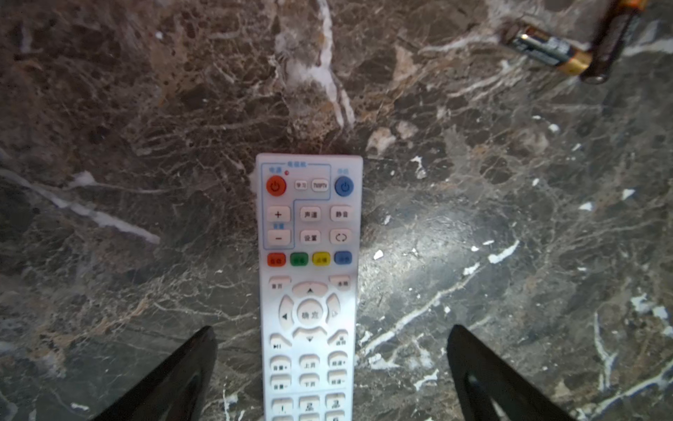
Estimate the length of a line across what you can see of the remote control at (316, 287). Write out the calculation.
Real size ≈ 4.8 cm
Edge pixels: (260, 287), (357, 287)
Apparent size = 357 - 260 = 97 px
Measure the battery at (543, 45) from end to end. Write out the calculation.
Real size ≈ 4.4 cm
Edge pixels: (508, 29), (587, 67)
Apparent size = √((587 - 508)² + (67 - 29)²) = 88 px
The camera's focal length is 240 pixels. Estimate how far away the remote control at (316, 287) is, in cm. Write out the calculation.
Depth = focal length × real size / apparent size = 240 × 4.8 / 97 = 11.9 cm
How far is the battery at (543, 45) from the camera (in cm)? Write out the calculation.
Depth = focal length × real size / apparent size = 240 × 4.4 / 88 = 12.0 cm
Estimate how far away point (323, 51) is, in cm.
11.2
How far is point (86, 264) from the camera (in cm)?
12.0
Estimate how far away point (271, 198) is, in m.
0.109
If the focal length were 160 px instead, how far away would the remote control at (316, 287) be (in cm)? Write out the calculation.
Depth = focal length × real size / apparent size = 160 × 4.8 / 97 = 7.9 cm
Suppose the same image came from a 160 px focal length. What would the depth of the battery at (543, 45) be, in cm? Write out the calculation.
Depth = focal length × real size / apparent size = 160 × 4.4 / 88 = 8.0 cm
